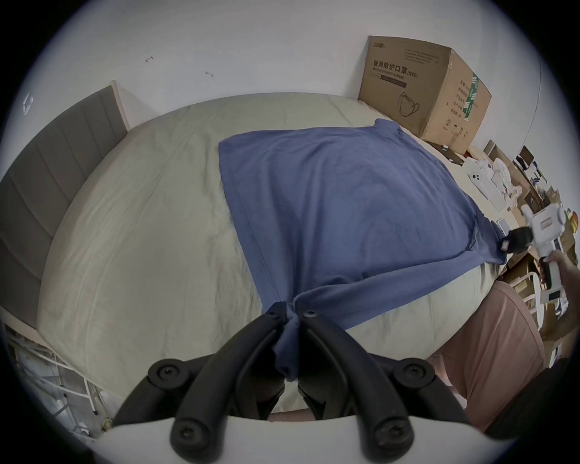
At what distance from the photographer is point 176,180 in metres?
0.282

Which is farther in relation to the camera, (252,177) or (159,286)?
(252,177)

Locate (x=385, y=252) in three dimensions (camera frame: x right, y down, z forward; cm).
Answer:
(13.1, 2.7, 21.3)

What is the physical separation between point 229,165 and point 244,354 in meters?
0.318

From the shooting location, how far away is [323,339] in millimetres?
67

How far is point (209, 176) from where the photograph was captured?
0.286m

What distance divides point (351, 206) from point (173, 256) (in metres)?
0.268

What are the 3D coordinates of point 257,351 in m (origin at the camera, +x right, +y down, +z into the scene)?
(-0.014, 0.050, 0.061)

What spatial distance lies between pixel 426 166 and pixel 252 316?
54.1 centimetres

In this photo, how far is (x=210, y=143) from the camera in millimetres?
367

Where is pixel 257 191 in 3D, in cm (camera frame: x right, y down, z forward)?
(-5.1, -6.5, 25.9)

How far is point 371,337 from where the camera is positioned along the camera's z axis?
0.502ft

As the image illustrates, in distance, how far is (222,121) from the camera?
463 mm

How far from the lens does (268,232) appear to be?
0.216m

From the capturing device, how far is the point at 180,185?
0.897 feet

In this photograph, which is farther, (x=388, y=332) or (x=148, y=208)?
(x=148, y=208)

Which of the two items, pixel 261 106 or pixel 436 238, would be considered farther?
pixel 261 106

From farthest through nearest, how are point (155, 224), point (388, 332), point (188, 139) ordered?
point (188, 139) > point (155, 224) > point (388, 332)

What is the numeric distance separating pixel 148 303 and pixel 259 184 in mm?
239

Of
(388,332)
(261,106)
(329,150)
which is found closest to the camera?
(388,332)

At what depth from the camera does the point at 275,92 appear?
76.0cm

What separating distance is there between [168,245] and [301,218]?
193 mm

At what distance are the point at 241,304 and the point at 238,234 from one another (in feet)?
0.294
